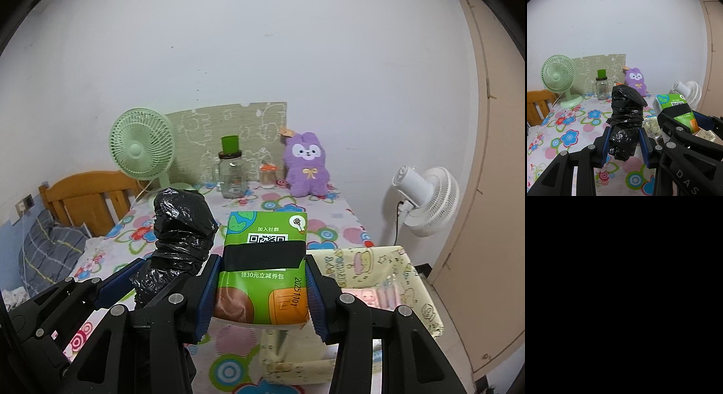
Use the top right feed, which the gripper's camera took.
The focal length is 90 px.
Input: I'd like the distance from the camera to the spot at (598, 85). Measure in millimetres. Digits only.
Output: 552
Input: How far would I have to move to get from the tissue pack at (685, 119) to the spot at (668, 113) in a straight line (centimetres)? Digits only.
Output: 2.5
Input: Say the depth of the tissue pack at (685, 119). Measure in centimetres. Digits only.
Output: 10.2
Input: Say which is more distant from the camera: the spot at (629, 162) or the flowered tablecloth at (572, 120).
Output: flowered tablecloth at (572, 120)
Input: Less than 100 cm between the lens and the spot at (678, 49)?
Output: yes
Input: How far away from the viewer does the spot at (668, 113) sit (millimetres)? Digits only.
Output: 113
